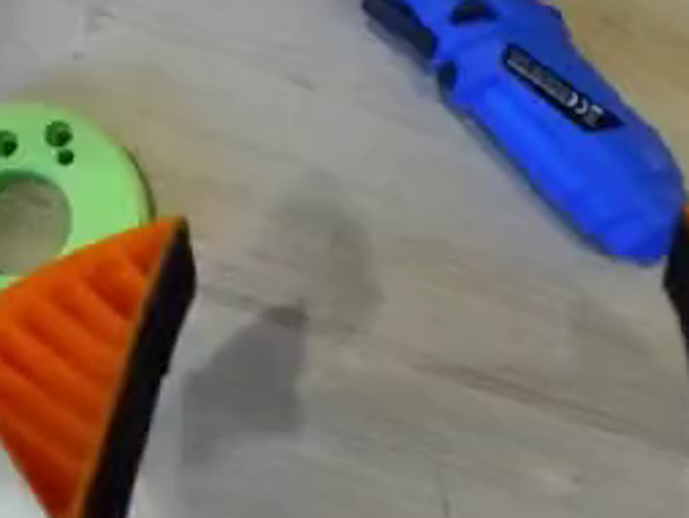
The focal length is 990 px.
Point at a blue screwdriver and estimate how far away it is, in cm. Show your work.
Position in the image: (481, 55)
Opposite edges: (443, 98), (543, 3)
Apparent size = sqrt((543 - 443)**2 + (98 - 3)**2) = 138 px
True size ~ 5.2 cm
Depth = focal length * true size / apparent size = 990 * 5.2 / 138 = 37.3 cm
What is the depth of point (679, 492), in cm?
38.3
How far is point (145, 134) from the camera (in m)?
0.383
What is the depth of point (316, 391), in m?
0.372
